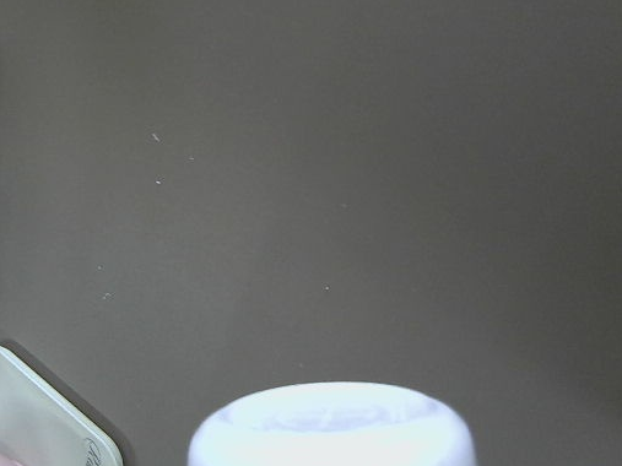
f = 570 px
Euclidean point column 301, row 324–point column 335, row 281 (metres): 0.05
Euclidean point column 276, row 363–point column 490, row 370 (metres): 0.16
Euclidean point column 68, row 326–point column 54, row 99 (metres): 0.22
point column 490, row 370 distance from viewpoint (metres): 0.36
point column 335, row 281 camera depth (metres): 0.40
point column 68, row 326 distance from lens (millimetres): 559
